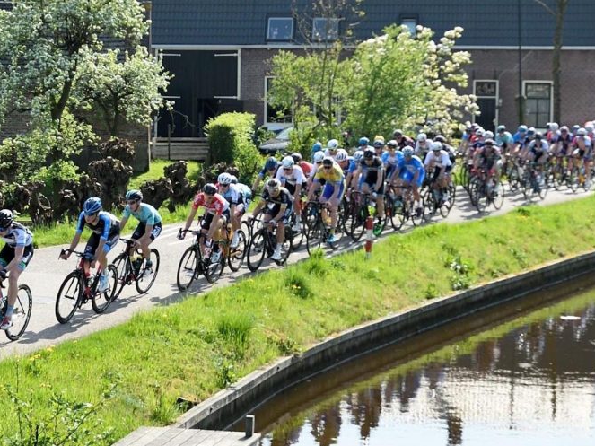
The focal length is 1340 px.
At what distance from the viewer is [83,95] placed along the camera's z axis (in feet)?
129

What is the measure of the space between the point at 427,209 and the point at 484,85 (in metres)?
27.5

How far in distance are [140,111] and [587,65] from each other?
23.4m

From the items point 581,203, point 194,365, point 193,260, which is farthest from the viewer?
point 581,203

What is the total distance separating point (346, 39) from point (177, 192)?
2027cm

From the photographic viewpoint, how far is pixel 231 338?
52.9 ft

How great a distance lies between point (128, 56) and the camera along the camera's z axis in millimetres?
43508

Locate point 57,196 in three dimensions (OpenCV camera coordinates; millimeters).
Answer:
(-5189, -583, 29073)

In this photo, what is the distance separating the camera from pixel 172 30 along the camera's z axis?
56.3 metres

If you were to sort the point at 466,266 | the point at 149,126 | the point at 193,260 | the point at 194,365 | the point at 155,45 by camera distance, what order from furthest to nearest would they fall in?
the point at 155,45 > the point at 149,126 > the point at 466,266 > the point at 193,260 > the point at 194,365

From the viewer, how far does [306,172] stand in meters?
24.5

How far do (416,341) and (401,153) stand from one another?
6.61 m

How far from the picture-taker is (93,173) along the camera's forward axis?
28.5 m

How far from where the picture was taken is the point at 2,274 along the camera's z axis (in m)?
14.9

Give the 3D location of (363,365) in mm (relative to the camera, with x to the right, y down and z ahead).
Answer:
(903, 1966, 18542)

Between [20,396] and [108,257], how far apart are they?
374 inches

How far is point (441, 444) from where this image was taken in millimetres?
14775

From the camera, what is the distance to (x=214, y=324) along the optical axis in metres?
16.3

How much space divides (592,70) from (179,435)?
4667 cm

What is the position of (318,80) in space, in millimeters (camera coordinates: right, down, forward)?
(571, -3952, 37258)

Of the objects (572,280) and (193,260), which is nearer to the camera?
(193,260)

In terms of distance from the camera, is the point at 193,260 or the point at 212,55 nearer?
the point at 193,260
